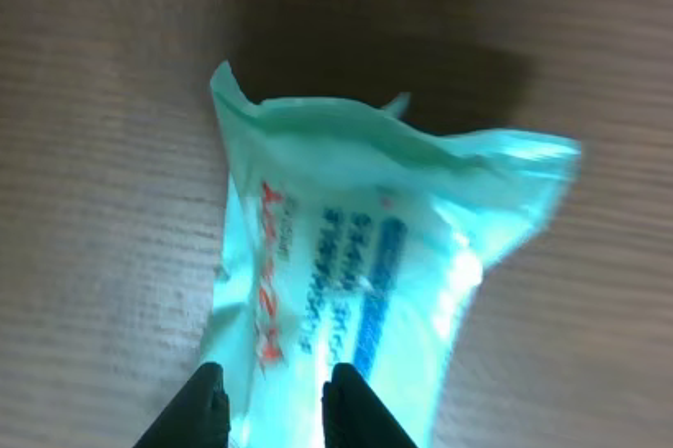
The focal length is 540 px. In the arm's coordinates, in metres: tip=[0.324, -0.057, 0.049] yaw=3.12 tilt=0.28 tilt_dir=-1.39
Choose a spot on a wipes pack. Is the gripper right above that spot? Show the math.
Wipes pack: pixel (376, 209)
Going straight down, the gripper lands at: (269, 351)
Error right in the picture ≈ 0.020 m
Error up in the picture ≈ 0.030 m
Picture right, in the arm's axes = (cos(yaw), sin(yaw)) = (cos(3.12), sin(3.12)) = (-1.000, 0.022)
Picture up, in the arm's axes = (-sin(yaw), cos(yaw)) = (-0.022, -1.000)
Move = error right × picture right + error up × picture up = 0.020 × (-1.000, 0.022) + 0.030 × (-0.022, -1.000) = (-0.021, -0.030) m
New position = tip + move = (0.324, -0.057) + (-0.021, -0.030) = (0.303, -0.087) m
Length of the move = √((-0.021)² + (-0.030)²) = 0.037 m
Lined up (within 0.02 m)? 0.037 ≥ 0.02, so no
